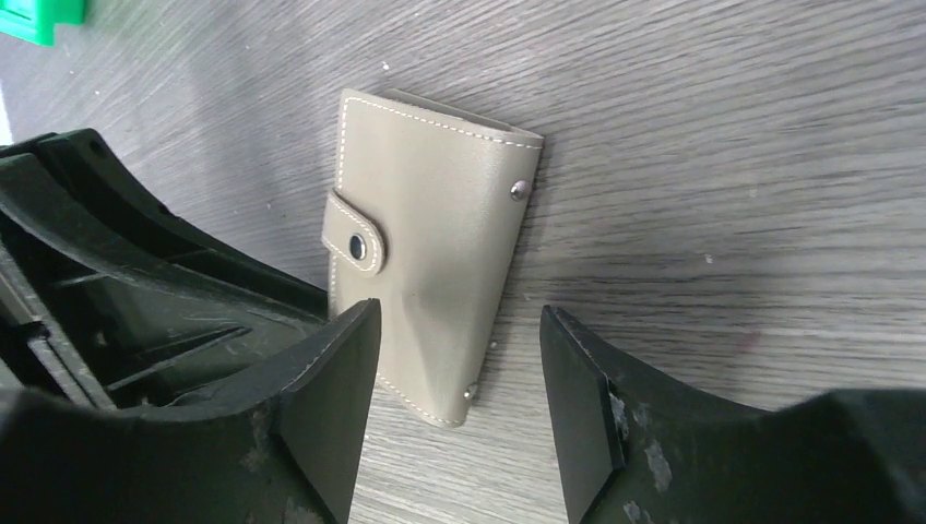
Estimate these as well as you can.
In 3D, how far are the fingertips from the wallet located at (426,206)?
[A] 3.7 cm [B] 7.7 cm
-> [A]
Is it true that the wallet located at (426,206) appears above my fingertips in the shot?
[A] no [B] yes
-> [B]
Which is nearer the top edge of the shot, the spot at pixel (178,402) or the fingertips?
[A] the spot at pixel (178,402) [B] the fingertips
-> [B]
